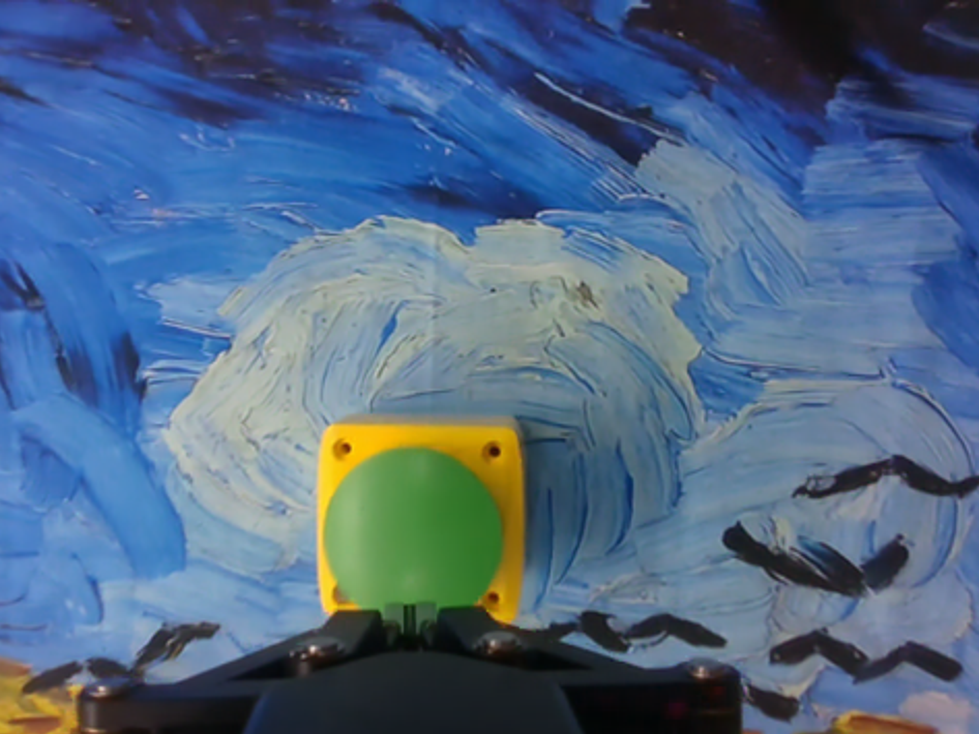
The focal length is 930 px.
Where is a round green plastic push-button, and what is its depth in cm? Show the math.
Pixel: (412, 526)
Endpoints: (323, 531), (499, 526)
Apparent size = sqrt((499 - 323)**2 + (531 - 526)**2) = 176 px
Physical size ~ 5.7 cm
Depth = focal length * physical size / apparent size = 930 * 5.7 / 176 = 30.1 cm
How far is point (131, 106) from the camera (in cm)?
39.6
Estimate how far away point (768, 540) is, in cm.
37.1
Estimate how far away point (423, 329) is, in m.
0.384
